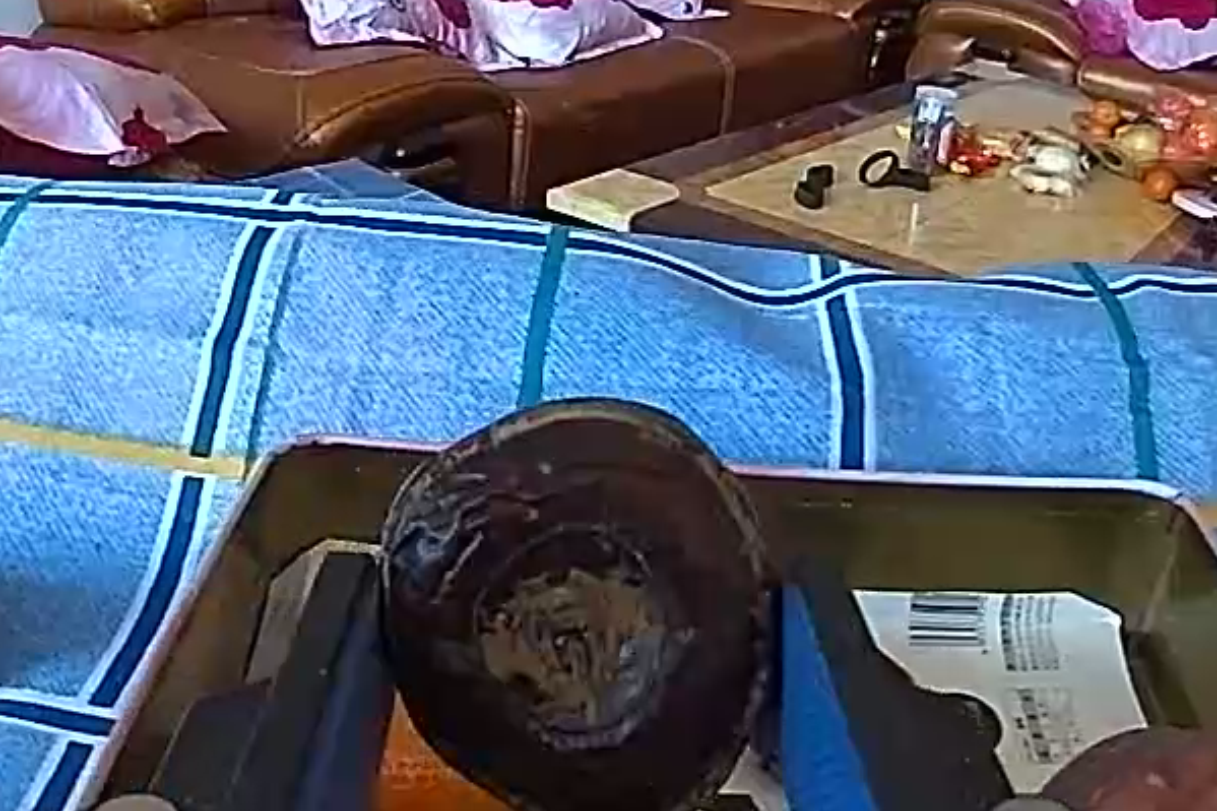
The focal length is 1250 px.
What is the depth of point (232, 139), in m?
1.837
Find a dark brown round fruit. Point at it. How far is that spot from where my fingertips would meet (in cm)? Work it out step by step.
Where the fingertips would meet: at (578, 608), depth ~ 12.9 cm
Dark brown round fruit: at (571, 566), depth ~ 10.9 cm
Forward = object depth - fingertip depth = 10.9 - 12.9 = -2.0 cm
Right of the fingertips ~ -0.1 cm
Down from the fingertips ~ -1.0 cm
Straight-line distance = sqrt(forward**2 + right**2 + down**2) = sqrt((-2.0)**2 + (-0.1)**2 + (-1.0)**2) = 2.2 cm
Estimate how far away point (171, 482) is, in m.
0.294
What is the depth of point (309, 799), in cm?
8.2
